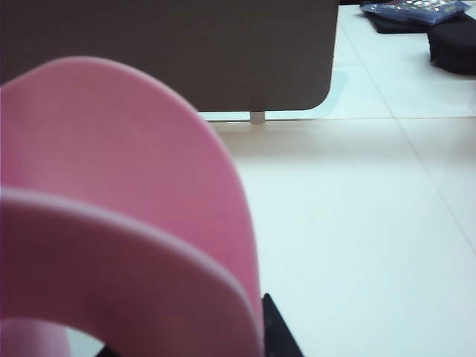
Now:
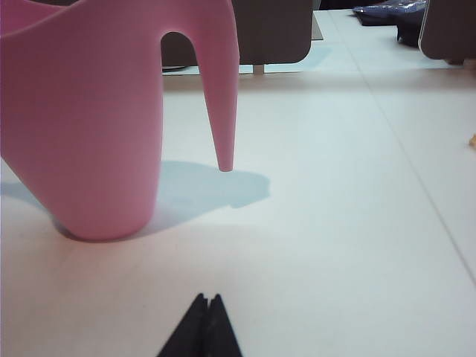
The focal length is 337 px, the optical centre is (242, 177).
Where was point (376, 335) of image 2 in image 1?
out of view
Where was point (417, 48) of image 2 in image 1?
[458, 75]
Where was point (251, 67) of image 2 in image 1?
[247, 114]
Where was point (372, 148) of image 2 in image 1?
[458, 313]
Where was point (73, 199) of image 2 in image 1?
out of view
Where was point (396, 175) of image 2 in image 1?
out of view
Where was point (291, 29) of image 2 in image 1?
[305, 68]
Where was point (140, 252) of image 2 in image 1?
out of view
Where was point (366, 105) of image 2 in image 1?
[422, 197]
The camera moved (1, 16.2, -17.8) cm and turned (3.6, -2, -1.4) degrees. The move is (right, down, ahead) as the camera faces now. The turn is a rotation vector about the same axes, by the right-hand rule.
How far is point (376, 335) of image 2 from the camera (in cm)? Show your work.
In image 1: out of view, so can't triangulate
Depth ≈ 22.6 cm
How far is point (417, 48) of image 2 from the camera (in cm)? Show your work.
In image 1: (458, 75)
Lens distortion: small
Without the rotation = (458, 75) rotated by (-3.6, 2, 1.4) degrees = (473, 101)
Parallax in x = 473 - 417 = 56 px
Pixels from centre = 473 - 242 = 231 px
Depth = (focal length · move right - pixels from centre · move ahead) / parallax = (337 · 1 - 231 · (-17.8)) / 56 = (337 - (-4111.8)) / 56 = 4448.8 / 56 = 79.4 cm
